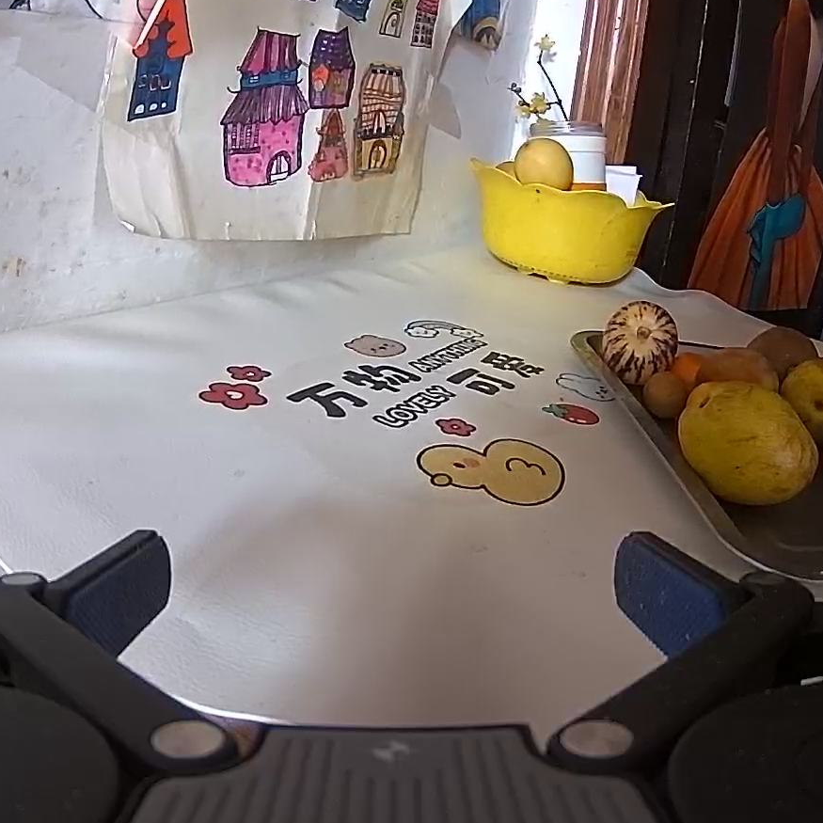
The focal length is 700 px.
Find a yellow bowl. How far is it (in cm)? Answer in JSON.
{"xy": [545, 231], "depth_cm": 64.6}
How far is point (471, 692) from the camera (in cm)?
16.9
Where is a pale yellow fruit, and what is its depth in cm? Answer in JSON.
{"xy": [545, 164], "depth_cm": 60.9}
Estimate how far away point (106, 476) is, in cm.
23.7
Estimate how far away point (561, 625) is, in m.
0.199
